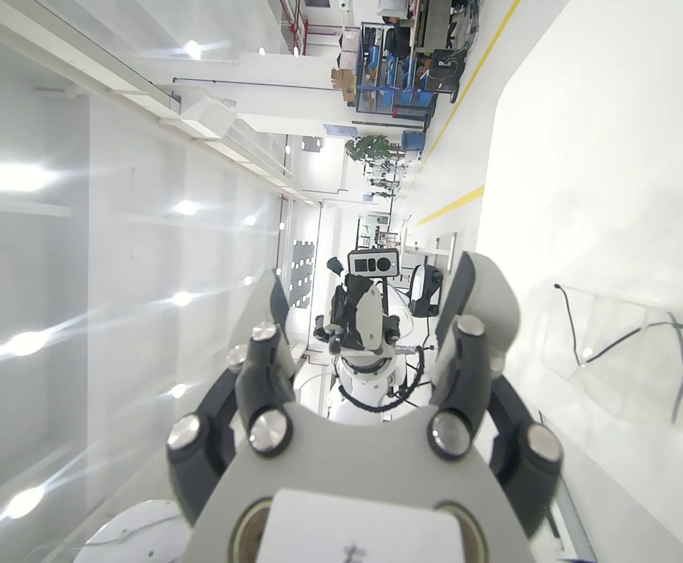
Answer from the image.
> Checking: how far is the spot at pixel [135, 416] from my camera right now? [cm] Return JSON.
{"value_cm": 385.8}
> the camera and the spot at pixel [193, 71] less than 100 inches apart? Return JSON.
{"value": false}
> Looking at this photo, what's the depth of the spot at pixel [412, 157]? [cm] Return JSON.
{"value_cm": 567.6}
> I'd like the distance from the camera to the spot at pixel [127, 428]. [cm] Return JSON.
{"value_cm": 375.0}
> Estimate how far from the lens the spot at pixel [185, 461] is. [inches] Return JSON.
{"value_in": 2.3}
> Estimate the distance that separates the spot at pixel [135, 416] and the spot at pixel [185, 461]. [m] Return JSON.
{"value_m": 5.801}
